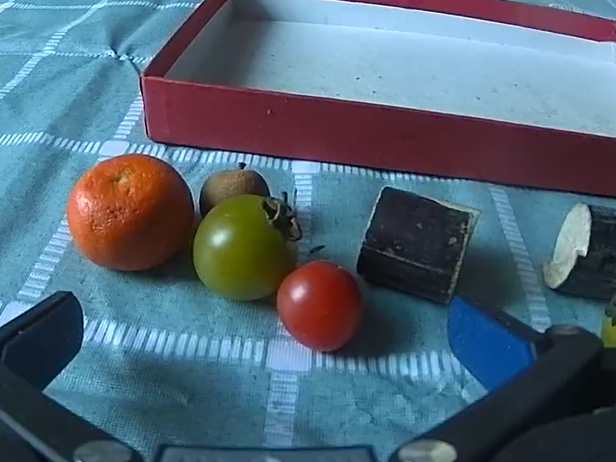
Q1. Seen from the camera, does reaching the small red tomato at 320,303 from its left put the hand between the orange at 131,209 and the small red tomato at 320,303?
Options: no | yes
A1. yes

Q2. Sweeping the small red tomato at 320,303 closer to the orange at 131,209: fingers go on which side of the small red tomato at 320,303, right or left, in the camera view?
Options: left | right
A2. right

